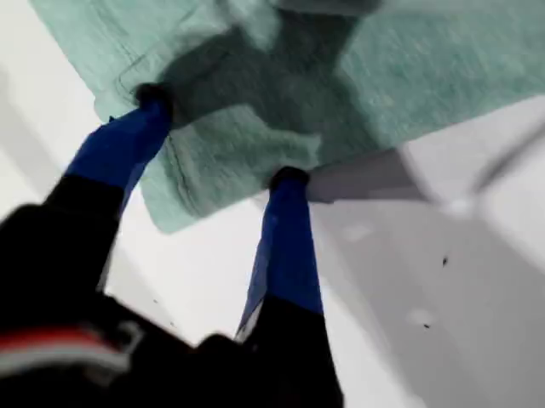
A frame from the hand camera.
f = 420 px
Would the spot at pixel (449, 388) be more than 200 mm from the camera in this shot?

no

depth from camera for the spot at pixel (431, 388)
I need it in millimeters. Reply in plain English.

Maybe 168 mm.

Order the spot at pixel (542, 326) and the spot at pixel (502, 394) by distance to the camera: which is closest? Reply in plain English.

Looks like the spot at pixel (542, 326).

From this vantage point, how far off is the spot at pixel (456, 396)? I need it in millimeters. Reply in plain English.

The camera is 164 mm from the spot at pixel (456, 396).

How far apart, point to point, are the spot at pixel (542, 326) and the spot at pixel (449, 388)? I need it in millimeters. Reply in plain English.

About 48 mm, straight-line.

